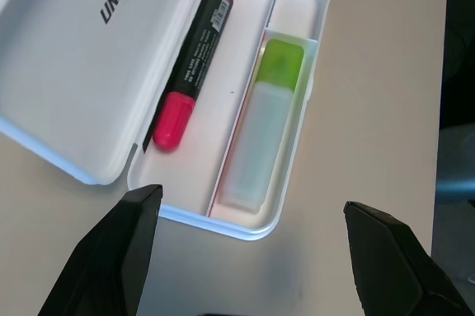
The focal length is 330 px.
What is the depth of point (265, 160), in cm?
19.2
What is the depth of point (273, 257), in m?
0.179
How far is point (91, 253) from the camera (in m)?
0.080
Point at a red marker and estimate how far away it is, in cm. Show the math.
Position in the image: (200, 44)
Edges: (176, 64), (205, 75)
Size in pixels = √((205 − 176)² + (75 − 64)²) = 31 px
True size ≈ 1.9 cm
Distance = focal length × true size ÷ size in pixels = 330 × 1.9 ÷ 31 = 20.2 cm
